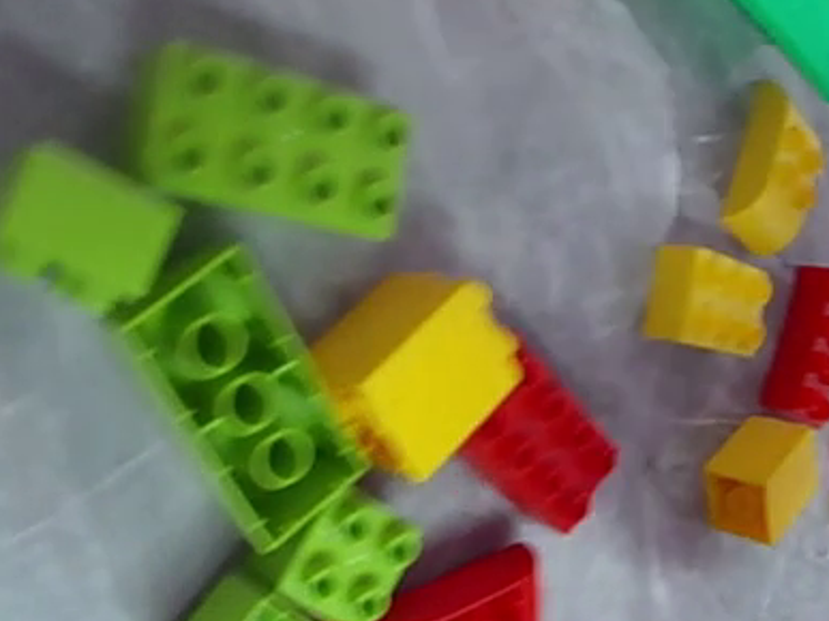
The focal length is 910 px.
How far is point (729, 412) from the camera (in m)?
0.33
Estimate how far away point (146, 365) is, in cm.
17.8
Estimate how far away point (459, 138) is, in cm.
24.8
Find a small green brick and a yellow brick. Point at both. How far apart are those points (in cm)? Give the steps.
Small green brick: at (234, 131), depth ≈ 19.0 cm
Yellow brick: at (418, 362), depth ≈ 20.4 cm
Difference in the image plane ≈ 6.5 cm
Depth difference = 20.4 − 19.0 = 1.4 cm
Total distance = √(difference in the image plane² + depth difference²) = √(6.5² + 1.4²) = 6.6 cm
